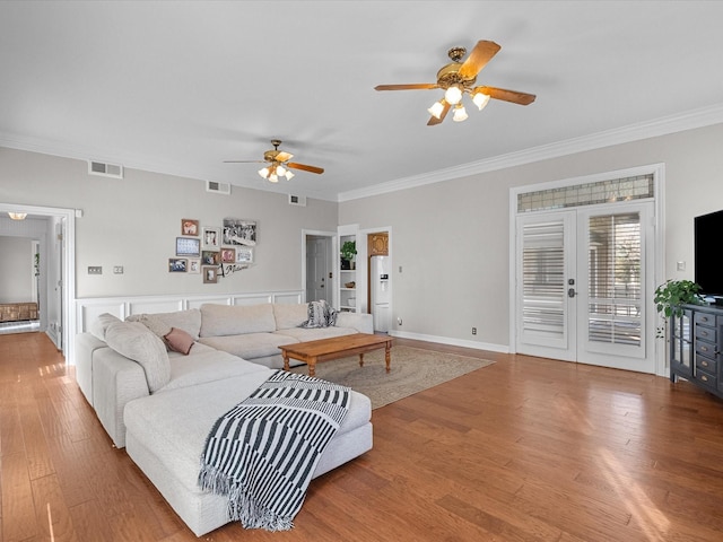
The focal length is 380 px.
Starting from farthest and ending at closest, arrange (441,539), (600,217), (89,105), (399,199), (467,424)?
(399,199) > (600,217) > (89,105) > (467,424) > (441,539)

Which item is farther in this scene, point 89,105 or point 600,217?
point 600,217

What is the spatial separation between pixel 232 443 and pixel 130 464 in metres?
1.10

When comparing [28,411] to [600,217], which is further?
[600,217]

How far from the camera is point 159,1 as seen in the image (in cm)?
239

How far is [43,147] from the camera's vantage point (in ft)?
16.0

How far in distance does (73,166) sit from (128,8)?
3.64 metres

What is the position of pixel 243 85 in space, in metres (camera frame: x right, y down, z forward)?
(-1.07, -1.69, 3.48)

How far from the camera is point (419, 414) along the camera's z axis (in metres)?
3.27

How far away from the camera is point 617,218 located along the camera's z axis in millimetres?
4699

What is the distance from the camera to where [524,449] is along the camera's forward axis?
8.63 feet

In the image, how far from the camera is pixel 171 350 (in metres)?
3.97

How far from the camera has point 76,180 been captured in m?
5.19

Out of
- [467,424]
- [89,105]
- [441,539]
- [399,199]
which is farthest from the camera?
[399,199]

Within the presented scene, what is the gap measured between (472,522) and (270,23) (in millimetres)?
3229

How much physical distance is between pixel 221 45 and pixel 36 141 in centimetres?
360

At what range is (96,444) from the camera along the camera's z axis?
272 cm

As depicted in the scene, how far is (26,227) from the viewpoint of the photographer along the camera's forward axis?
26.6 ft

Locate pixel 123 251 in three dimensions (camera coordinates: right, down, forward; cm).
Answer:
(-346, -29, 556)

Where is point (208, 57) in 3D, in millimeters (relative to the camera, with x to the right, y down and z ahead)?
(-1204, -1683, 3010)

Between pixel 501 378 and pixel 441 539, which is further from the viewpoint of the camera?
pixel 501 378

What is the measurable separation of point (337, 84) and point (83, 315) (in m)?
4.57

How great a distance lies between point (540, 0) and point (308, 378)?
2973 mm
